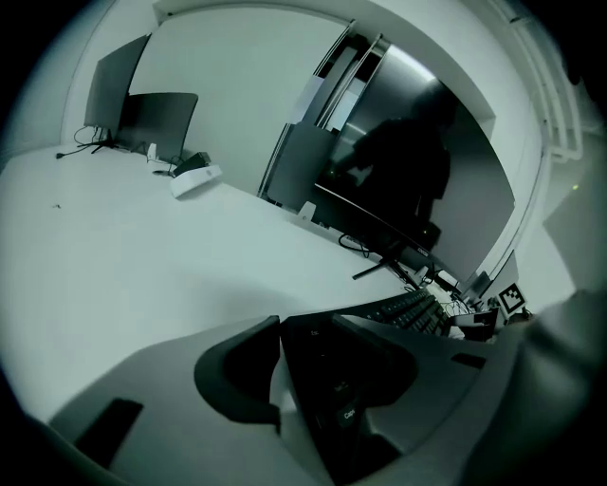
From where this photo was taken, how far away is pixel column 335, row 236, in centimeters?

43.6 centimeters

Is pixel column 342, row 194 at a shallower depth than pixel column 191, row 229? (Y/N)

N

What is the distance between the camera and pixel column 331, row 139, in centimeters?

32.4 centimeters

